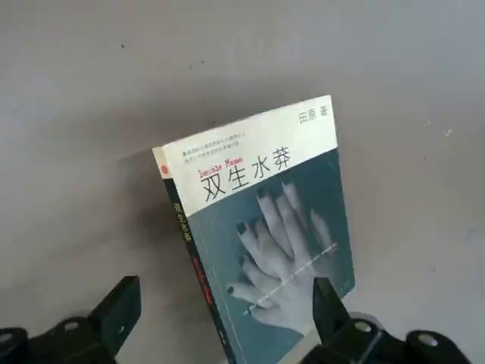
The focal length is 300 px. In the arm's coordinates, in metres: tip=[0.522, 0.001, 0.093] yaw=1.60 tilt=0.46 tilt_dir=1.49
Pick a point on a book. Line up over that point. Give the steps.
Book: at (265, 220)
Going straight down, the gripper lands at: (199, 247)
Gap right in the image ≈ 0.060 m
Gap up in the image ≈ 0.006 m
Image right, in the arm's axes = (cos(yaw), sin(yaw)) = (cos(1.60), sin(1.60)) = (-0.029, 1.000)
Image up, in the arm's axes = (-sin(yaw), cos(yaw)) = (-1.000, -0.029)
Move = gap right * image right + gap up * image up = 0.060 * (-0.029, 1.000) + 0.006 * (-1.000, -0.029) = (-0.008, 0.060) m
New position = tip + move = (0.522, 0.001) + (-0.008, 0.060) = (0.514, 0.061) m
Distance to move = sqrt((-0.008)^2 + 0.060^2) = 0.061 m
Lined up before the move (within 0.02 m)? 0.061 >= 0.02, so no
